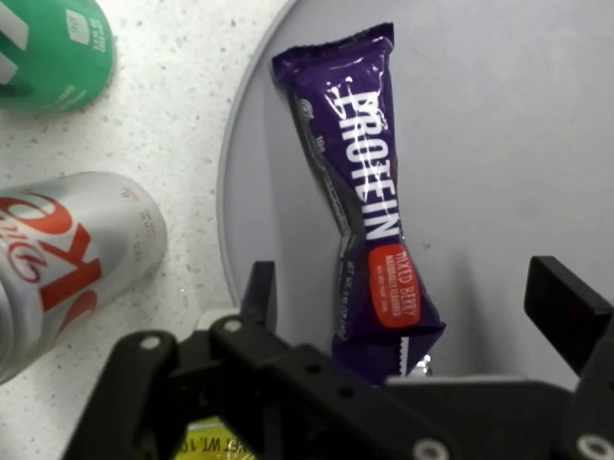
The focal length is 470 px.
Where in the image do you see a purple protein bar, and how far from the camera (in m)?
(364, 160), 0.177 m

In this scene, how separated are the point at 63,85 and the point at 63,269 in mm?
78

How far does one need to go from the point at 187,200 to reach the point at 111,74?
0.07m

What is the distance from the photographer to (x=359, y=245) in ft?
0.60

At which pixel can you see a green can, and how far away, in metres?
(28, 54), 0.153 metres

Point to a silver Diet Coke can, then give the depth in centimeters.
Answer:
(47, 255), 14.0 centimeters

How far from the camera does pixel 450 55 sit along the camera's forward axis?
19.1 centimetres

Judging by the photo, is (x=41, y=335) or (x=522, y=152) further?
(x=522, y=152)

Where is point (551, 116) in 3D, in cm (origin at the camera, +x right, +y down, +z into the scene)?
(10.1, -4.7, 19.2)

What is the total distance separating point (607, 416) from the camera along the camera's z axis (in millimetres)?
73

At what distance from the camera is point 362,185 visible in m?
0.18

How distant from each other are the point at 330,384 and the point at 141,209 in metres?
0.14

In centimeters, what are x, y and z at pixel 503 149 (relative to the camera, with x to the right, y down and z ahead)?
(8.3, -3.4, 19.6)

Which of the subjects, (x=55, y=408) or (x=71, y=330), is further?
(x=55, y=408)

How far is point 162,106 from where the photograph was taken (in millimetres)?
212

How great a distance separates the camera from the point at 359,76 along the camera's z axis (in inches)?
7.02

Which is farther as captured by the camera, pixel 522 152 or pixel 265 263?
pixel 522 152

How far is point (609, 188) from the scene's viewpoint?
0.20 m

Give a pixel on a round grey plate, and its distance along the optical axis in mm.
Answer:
[539,160], 196 mm

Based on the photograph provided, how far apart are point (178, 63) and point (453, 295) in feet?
0.53

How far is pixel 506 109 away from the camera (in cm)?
19.3
